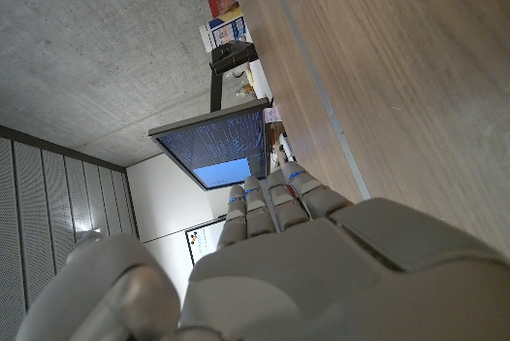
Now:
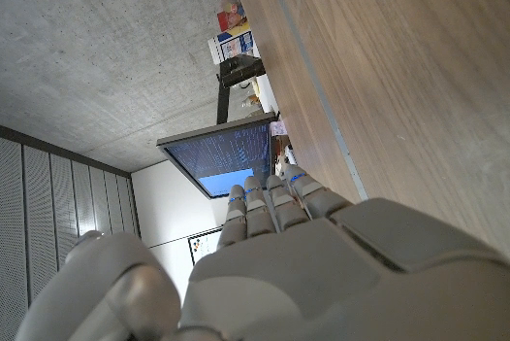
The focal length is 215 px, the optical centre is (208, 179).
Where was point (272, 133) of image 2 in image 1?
[266, 120]
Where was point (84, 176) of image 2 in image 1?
[78, 171]
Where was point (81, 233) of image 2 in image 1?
[78, 231]
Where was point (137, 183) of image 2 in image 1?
[132, 177]
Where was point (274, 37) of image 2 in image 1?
[266, 17]
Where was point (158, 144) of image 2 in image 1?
[150, 134]
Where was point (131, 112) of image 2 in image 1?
[123, 104]
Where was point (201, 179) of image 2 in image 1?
[195, 170]
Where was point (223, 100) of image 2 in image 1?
[216, 88]
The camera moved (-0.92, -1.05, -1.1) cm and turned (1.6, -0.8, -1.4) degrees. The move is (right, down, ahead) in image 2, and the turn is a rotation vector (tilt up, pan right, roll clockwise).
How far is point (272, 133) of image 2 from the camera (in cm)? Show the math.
Match in image 1: (266, 120)
Lens distortion: small
Corrected for the turn = (266, 120) rotated by (-1.6, 0.8, 1.4) degrees = (270, 128)
Disparity in y = 128 − 133 = -5 px, too small to triangulate
Depth by eye ≈ 65.2 cm
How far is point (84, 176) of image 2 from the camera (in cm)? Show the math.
Match in image 1: (78, 171)
Lens distortion: small
Corrected for the turn = (78, 171) rotated by (-1.6, 0.8, 1.4) degrees = (82, 174)
Disparity in x = 82 − 84 = -2 px, too small to triangulate
Depth by eye ≈ 192.9 cm
